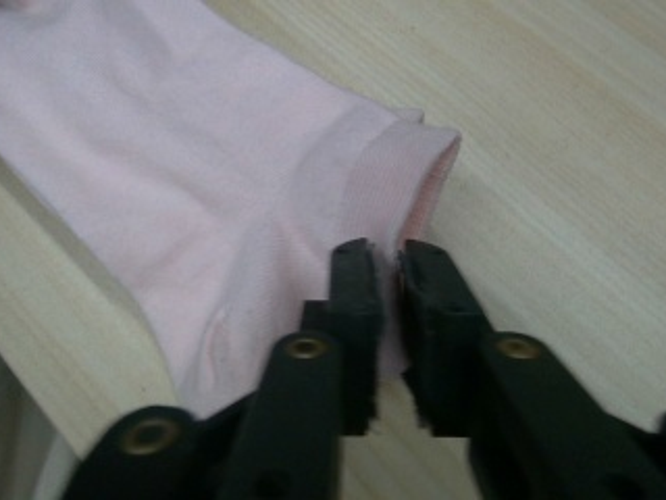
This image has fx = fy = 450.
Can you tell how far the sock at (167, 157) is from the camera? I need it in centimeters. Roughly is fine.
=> ~13 centimeters
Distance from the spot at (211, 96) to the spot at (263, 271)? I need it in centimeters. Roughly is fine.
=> ~6 centimeters
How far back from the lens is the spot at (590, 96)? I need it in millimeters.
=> ~142 millimeters
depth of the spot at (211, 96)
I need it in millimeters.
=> ~133 millimeters
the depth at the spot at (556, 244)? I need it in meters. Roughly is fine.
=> ~0.13 meters
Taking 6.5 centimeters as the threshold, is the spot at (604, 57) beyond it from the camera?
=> Yes
